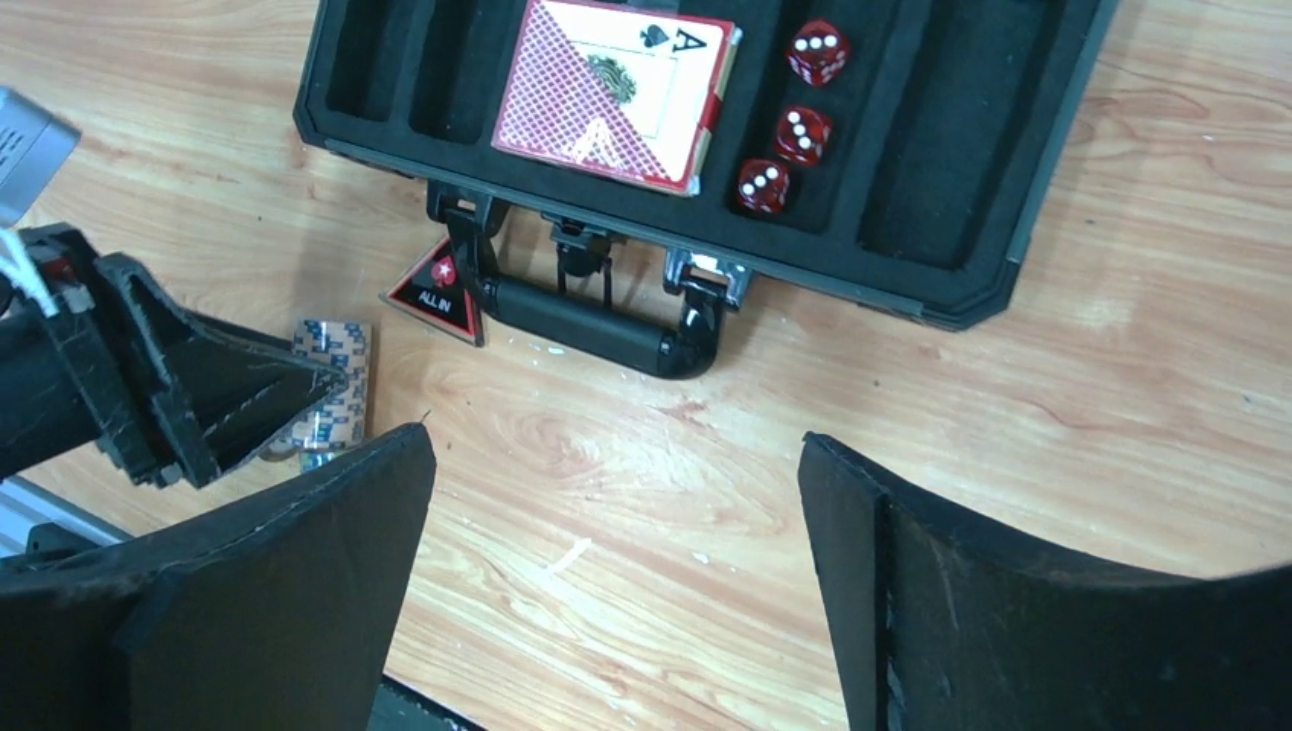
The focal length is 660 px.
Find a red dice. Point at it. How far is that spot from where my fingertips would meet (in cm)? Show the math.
Where the fingertips would meet: pixel (613, 441), depth ≈ 14.9 cm
Red dice: pixel (765, 175), depth ≈ 25.3 cm
Forward = object depth - fingertip depth = 25.3 - 14.9 = 10.4 cm
Right of the fingertips ≈ 5.5 cm
Down from the fingertips ≈ -9.0 cm
Total distance = √(forward² + right² + down²) = √(10.4² + 5.5² + (-9.0)²) = 14.8 cm
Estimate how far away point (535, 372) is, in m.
0.341
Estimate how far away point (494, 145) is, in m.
0.276
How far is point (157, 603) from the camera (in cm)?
6.6
